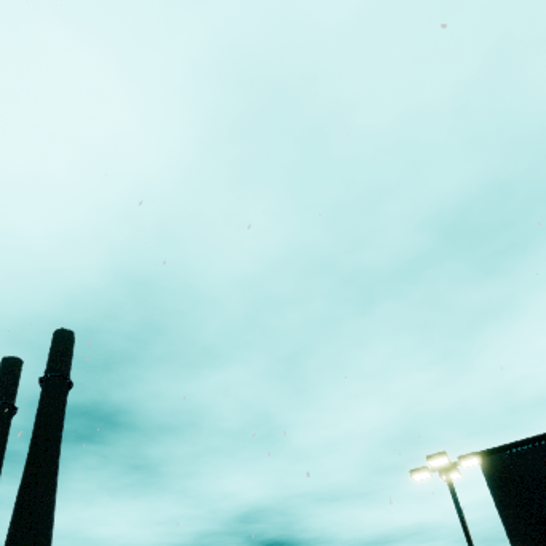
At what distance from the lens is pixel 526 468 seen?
497 inches

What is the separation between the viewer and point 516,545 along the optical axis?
11.5 metres

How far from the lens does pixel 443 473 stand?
18928mm

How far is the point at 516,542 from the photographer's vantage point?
11571 millimetres

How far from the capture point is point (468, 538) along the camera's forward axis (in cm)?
1664

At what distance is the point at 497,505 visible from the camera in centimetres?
1222

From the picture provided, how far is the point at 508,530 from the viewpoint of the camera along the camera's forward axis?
11.8 metres
